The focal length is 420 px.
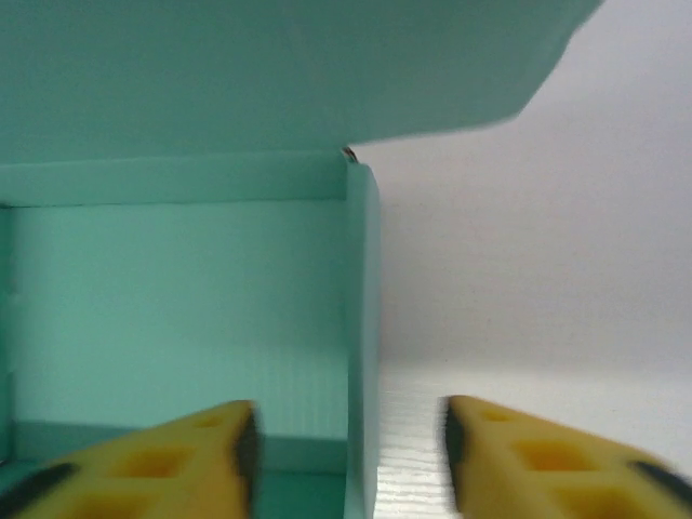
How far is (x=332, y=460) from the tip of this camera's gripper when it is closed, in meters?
0.066

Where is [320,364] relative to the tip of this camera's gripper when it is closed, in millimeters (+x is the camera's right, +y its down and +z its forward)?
(-11, 2, 56)

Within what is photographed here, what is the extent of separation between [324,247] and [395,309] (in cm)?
3.3

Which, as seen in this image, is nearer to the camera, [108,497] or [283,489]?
[108,497]

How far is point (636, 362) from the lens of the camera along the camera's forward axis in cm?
13.7

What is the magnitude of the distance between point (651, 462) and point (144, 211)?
162mm

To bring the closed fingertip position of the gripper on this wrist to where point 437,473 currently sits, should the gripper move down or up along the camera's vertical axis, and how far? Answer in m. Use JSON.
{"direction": "down", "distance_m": 0.038}

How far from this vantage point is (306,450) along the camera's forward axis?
0.492ft

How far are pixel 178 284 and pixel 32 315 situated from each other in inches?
2.44

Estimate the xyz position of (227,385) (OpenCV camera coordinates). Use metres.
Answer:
(-0.044, 0.046, 0.153)

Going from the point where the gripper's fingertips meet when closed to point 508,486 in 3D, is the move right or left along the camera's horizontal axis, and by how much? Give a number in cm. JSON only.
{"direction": "right", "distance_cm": 2.2}

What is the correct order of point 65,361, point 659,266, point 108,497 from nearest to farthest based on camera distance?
1. point 108,497
2. point 659,266
3. point 65,361

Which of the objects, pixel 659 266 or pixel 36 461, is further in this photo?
pixel 36 461

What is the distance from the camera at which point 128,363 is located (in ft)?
0.519

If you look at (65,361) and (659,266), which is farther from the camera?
(65,361)

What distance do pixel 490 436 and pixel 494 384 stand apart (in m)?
0.076

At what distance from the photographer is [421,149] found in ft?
0.479

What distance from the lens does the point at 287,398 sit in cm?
15.1

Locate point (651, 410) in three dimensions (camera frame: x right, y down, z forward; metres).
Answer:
(0.099, 0.049, 0.136)

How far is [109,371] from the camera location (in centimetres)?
15.9

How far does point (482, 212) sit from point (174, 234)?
0.111 m

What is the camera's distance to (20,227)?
16.4cm

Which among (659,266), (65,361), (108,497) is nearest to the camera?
(108,497)

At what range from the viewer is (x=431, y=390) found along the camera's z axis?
0.475ft

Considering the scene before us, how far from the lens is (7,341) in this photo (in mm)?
164

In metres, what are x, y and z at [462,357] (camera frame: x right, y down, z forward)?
(0.039, 0.034, 0.144)

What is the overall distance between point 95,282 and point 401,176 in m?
0.122
